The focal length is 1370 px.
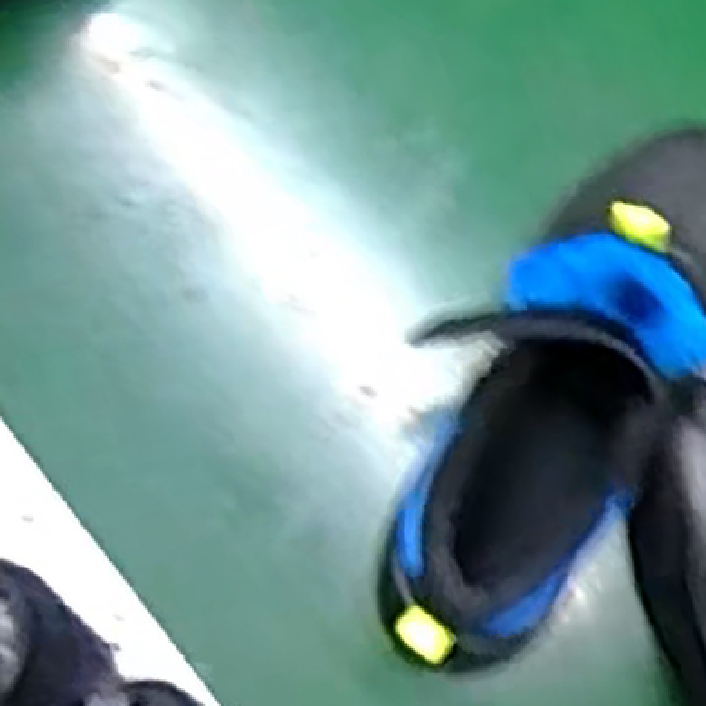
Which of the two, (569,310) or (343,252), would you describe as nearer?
(569,310)

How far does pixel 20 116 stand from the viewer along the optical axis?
74.0 cm

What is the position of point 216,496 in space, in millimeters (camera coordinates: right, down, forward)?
(-68, 72, 701)

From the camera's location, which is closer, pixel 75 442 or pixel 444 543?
pixel 444 543

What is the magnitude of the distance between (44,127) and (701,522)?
0.398 metres

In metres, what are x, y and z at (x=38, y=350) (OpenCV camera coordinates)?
(-0.161, -0.002, 0.715)

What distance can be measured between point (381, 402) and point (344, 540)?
0.072 metres

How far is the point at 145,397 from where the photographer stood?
70.8 cm

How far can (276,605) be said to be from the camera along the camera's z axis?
69.6 cm

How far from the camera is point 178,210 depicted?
729 mm

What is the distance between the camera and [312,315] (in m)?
0.719

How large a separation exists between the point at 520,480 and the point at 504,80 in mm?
236

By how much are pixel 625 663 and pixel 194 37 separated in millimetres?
395

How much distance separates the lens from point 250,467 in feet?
2.304

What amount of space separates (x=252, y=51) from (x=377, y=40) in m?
0.069

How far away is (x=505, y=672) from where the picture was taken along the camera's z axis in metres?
0.681

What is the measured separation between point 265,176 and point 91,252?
3.93 inches

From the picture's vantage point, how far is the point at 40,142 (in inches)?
28.97

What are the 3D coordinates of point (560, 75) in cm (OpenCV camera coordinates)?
(11.2, -15.0, 72.5)

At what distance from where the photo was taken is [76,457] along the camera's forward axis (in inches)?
27.75
